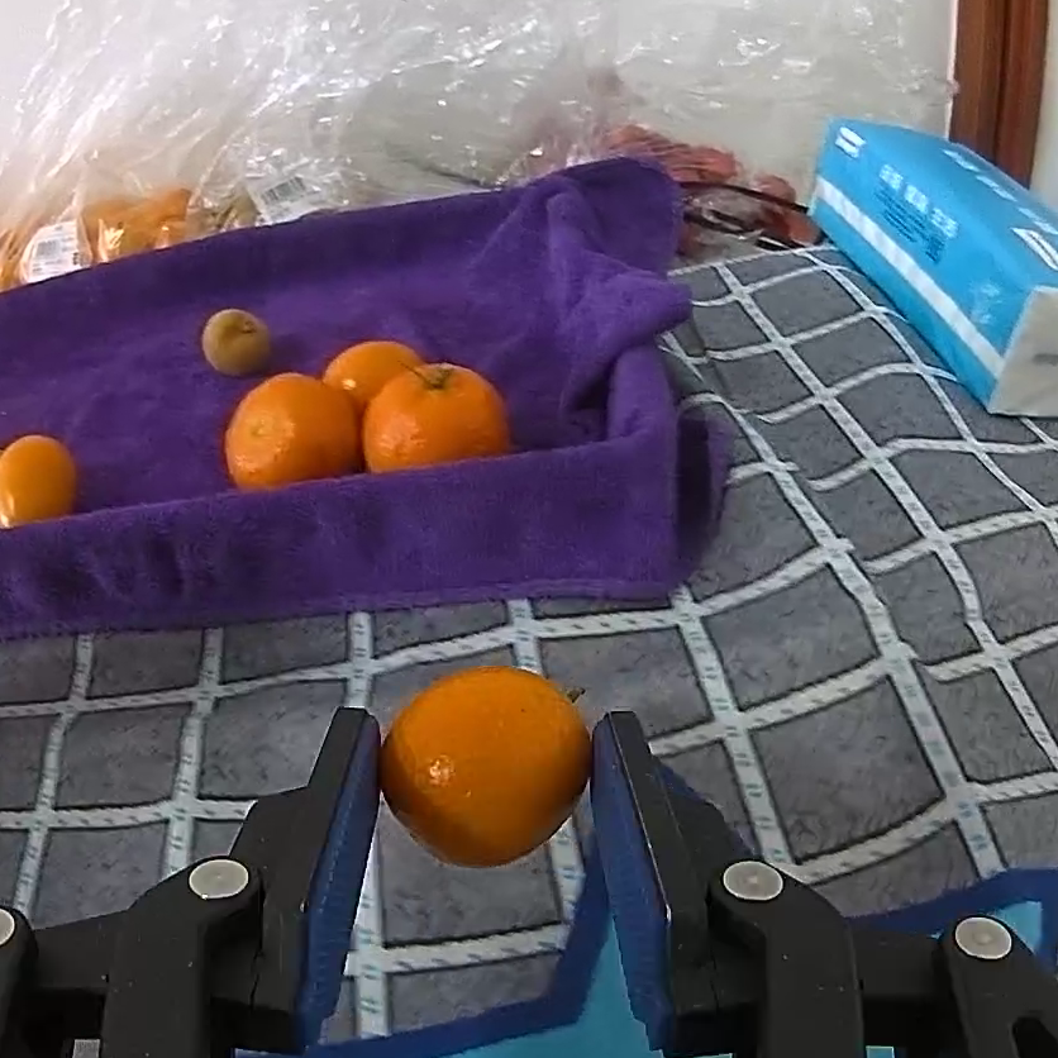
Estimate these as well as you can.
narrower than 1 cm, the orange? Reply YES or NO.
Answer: NO
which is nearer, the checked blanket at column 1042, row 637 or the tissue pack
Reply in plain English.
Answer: Out of the checked blanket and the tissue pack, closest to the camera is the checked blanket.
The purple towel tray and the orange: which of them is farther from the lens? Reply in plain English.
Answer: Measured from the camera, the farther of the purple towel tray and the orange is the purple towel tray.
